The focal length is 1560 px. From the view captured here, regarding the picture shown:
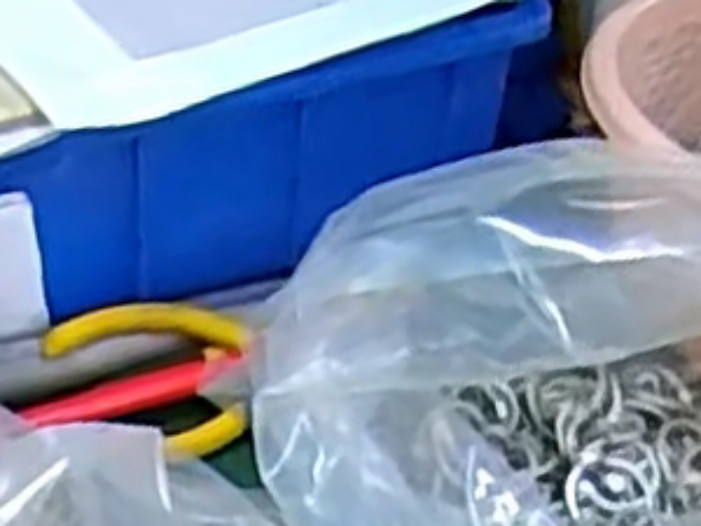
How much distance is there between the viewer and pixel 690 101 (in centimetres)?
54.4

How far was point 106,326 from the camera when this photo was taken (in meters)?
0.46

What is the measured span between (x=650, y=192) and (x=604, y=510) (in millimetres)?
89

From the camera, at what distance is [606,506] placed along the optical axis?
42.2 cm

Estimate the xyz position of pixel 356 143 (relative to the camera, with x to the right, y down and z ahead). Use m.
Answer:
(0.002, -0.038, 0.504)

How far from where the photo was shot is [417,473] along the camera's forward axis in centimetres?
41.8

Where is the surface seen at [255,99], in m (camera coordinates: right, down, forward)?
(-0.027, -0.047, 0.449)

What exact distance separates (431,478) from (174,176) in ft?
0.39

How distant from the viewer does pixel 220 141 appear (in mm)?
459

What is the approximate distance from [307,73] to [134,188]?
6.0 cm

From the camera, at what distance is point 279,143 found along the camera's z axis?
0.48 meters

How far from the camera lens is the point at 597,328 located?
0.39 meters

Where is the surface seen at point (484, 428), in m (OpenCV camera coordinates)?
(0.037, 0.046, 0.435)

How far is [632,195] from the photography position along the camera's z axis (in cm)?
39.2

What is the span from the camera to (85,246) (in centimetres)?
47.0
